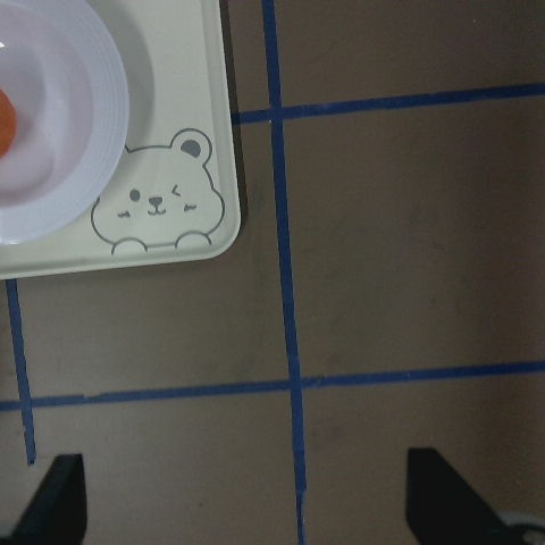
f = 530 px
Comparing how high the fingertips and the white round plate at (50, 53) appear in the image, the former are lower.
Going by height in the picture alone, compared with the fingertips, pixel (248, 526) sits lower.
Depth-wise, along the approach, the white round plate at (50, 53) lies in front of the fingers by 12.2 inches.
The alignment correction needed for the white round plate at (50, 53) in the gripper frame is 5.6 inches to the left and 8.2 inches up.
